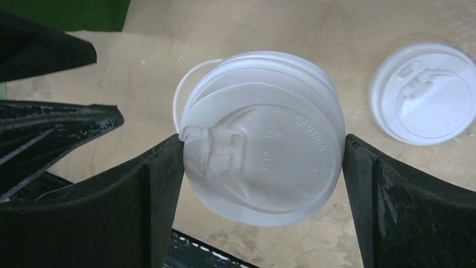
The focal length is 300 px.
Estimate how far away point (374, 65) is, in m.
0.276
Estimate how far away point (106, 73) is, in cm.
38.9
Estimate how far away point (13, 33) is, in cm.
15.0
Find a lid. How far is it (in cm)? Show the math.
Pixel: (426, 86)
Endpoints: (426, 43), (426, 144)
Apparent span = 144 - 43 = 101 px
Physical span ≈ 8.5 cm
Depth = focal length * physical span / apparent span = 300 * 8.5 / 101 = 25.2 cm
